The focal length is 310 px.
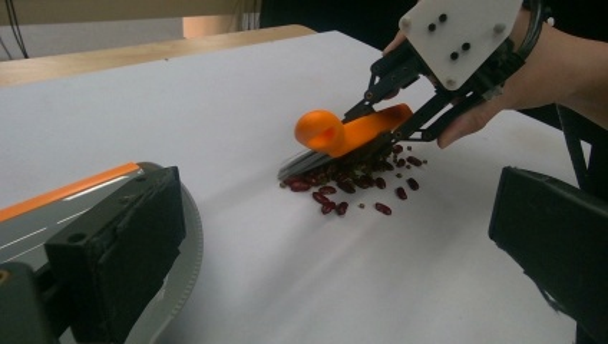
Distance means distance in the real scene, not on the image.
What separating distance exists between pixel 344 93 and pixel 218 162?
0.233 meters

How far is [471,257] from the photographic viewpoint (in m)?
0.251

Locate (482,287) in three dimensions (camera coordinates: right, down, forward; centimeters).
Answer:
(13.3, 8.6, 23.0)

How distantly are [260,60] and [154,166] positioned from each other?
29.4 cm

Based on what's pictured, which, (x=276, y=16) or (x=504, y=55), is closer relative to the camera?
(x=504, y=55)

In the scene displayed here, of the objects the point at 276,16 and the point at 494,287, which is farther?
the point at 276,16

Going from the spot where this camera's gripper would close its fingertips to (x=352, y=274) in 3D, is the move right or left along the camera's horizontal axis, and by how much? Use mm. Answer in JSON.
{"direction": "right", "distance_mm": 24}

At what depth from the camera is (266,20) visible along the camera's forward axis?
4.943ft

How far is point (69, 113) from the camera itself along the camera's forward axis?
290 millimetres

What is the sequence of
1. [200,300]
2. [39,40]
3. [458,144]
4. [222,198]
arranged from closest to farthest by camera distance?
1. [200,300]
2. [222,198]
3. [458,144]
4. [39,40]

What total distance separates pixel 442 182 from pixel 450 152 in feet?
0.225

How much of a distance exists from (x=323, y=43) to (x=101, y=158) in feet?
1.526

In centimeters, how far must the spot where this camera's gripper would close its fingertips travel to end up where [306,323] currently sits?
11.5

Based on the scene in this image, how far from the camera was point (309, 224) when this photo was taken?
24.5 cm

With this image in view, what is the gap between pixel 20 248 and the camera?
18.2cm

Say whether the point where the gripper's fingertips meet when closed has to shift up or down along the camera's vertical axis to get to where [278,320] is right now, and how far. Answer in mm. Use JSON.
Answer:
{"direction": "down", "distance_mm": 86}

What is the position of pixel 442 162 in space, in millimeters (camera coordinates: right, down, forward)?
(157, -11, 352)

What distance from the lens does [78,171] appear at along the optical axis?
9.41 inches

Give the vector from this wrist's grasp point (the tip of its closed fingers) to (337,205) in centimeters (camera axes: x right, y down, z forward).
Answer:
(1.9, 2.7, 15.5)

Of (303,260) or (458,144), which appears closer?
(303,260)

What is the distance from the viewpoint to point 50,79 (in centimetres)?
32.9

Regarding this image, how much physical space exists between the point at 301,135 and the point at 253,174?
2.73 inches

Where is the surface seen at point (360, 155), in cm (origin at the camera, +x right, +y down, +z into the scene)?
(5.0, -1.5, 27.8)

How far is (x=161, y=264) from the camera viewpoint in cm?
7.7

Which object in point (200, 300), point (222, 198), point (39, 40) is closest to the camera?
point (200, 300)

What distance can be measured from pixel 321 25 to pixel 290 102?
0.938 meters

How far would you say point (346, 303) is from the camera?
0.200 m
